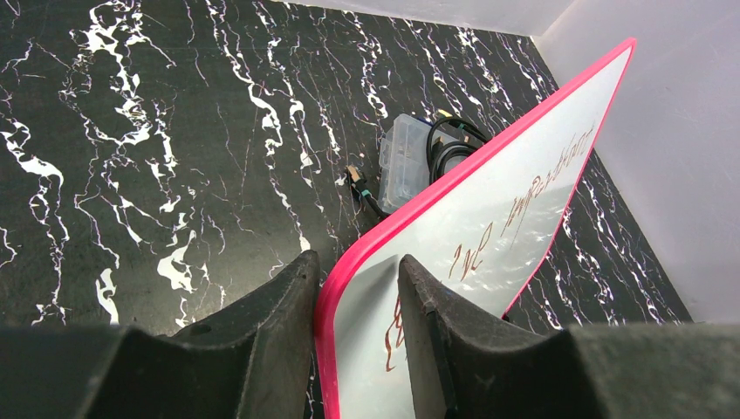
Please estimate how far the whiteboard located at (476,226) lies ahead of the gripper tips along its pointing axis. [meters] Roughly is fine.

0.05

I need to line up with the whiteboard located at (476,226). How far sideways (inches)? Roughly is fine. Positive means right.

+3

